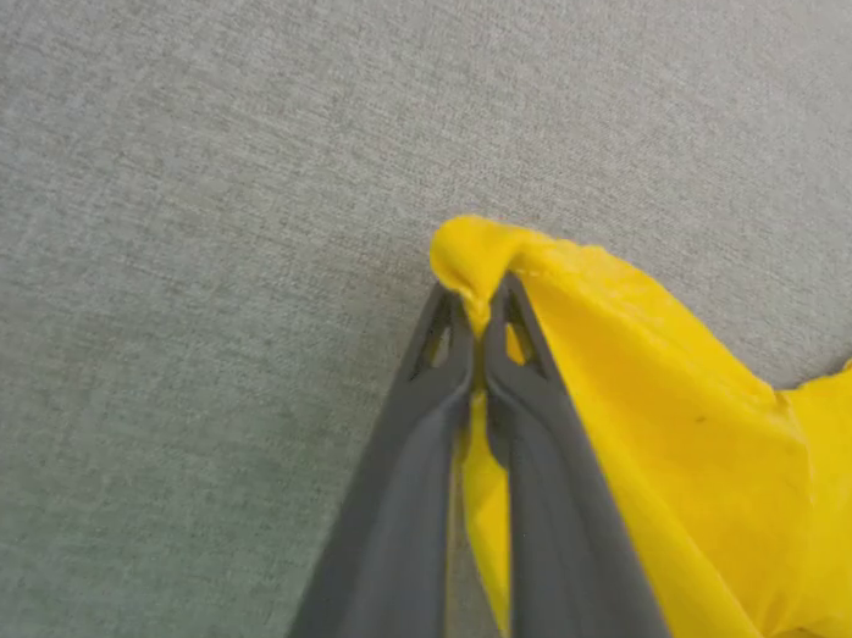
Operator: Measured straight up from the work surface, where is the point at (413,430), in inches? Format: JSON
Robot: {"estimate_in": 2.4}
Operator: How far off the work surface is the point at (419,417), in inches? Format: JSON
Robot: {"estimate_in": 2.4}
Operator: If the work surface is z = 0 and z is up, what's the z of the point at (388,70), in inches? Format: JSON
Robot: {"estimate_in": 0.0}
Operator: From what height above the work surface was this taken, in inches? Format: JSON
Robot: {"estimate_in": 5.2}
